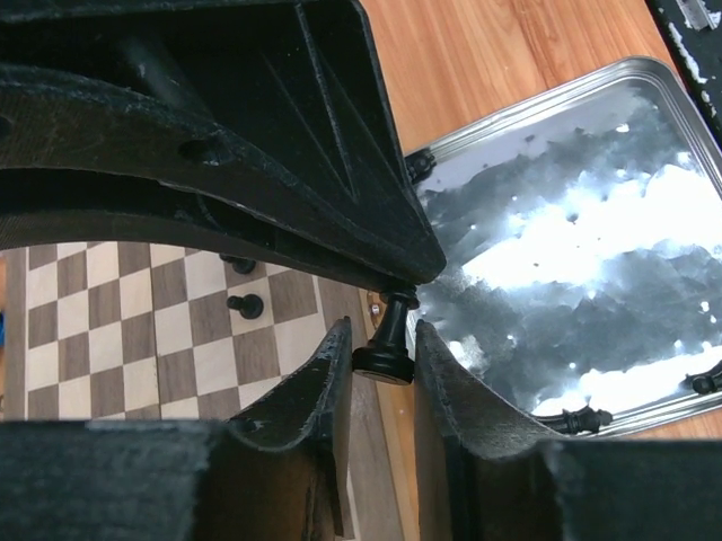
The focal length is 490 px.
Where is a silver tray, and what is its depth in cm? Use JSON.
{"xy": [606, 284], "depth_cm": 25.9}
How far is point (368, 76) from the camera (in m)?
0.130
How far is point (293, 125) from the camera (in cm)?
11.7
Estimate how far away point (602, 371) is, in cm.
25.1
